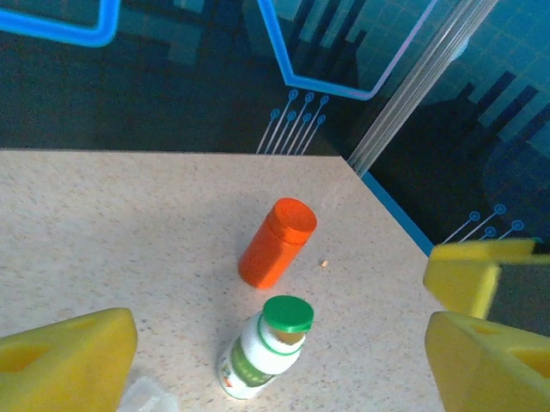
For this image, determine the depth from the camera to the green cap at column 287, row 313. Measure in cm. 25
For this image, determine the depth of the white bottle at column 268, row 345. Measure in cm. 25
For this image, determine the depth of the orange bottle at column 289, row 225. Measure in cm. 34
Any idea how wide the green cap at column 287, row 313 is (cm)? 4
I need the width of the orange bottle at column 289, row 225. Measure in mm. 50
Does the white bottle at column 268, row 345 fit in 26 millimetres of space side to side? no
